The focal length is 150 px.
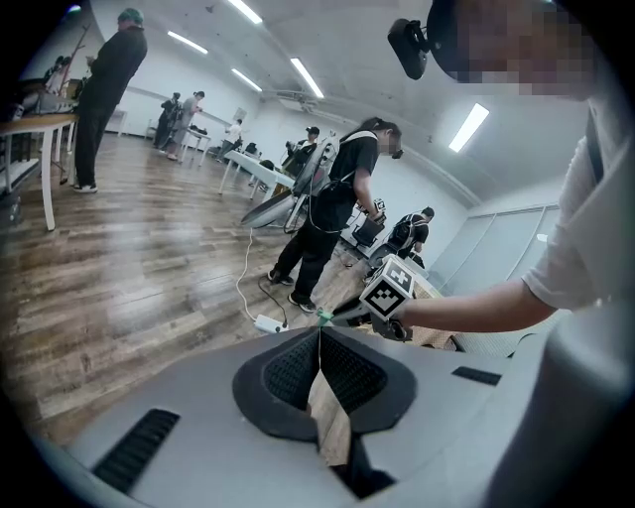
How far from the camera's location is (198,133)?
234.6 cm

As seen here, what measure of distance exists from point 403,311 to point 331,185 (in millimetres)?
793

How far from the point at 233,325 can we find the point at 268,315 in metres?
0.264

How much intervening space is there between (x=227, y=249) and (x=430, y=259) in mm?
4109

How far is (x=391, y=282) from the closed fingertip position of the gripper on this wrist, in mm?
164

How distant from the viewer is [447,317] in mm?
211

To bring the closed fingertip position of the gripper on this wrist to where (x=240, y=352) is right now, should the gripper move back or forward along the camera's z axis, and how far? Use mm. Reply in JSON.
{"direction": "back", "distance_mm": 38}

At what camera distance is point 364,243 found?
11.514 feet

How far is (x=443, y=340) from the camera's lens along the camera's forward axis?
90.6 centimetres

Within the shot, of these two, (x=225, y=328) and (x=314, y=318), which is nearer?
(x=225, y=328)

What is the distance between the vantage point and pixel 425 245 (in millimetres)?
3246

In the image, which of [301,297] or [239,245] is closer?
[301,297]

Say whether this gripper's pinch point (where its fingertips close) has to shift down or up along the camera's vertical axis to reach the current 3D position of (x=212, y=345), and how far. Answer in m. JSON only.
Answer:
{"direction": "down", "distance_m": 0.431}

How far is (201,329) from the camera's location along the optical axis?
64.3 centimetres

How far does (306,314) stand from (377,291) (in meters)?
1.094

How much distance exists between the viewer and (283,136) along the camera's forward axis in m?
4.517

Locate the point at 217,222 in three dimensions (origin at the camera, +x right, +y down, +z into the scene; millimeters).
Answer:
(-1170, -356, 1542)

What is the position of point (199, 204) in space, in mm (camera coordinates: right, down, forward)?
(-1538, -630, 1608)

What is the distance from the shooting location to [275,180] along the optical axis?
1624 mm

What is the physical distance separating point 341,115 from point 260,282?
4.852 meters

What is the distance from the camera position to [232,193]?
257.3 cm

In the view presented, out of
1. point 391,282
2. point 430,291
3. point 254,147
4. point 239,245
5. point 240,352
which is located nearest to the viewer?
point 240,352

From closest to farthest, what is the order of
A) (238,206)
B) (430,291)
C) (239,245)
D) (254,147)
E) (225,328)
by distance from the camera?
(225,328)
(430,291)
(239,245)
(238,206)
(254,147)

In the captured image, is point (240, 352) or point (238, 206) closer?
point (240, 352)

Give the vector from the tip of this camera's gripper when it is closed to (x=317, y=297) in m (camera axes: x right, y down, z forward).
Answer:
(-0.011, 0.399, 1.393)

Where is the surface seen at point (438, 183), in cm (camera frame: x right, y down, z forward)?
(298.0, -175.1, 295.5)

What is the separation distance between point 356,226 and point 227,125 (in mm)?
6378
